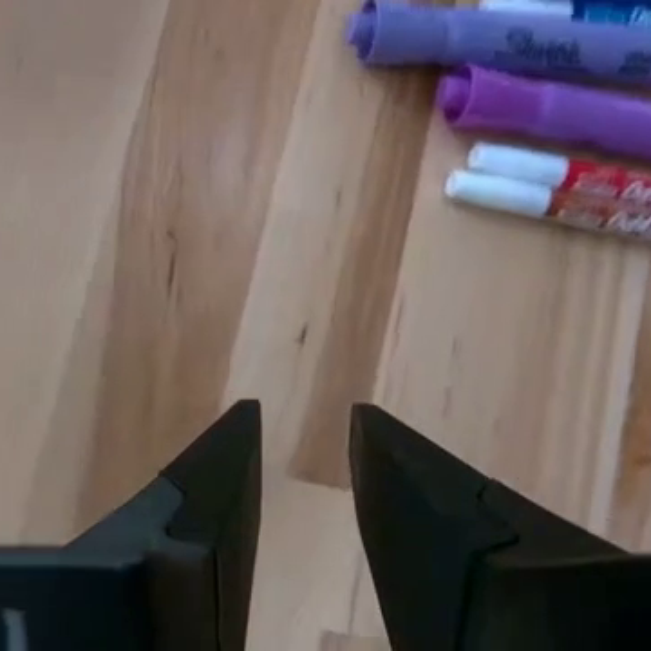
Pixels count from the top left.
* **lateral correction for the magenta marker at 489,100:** right
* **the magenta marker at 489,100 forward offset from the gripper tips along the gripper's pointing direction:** 0.097 m
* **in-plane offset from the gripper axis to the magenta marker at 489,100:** 0.059 m right, 0.061 m up
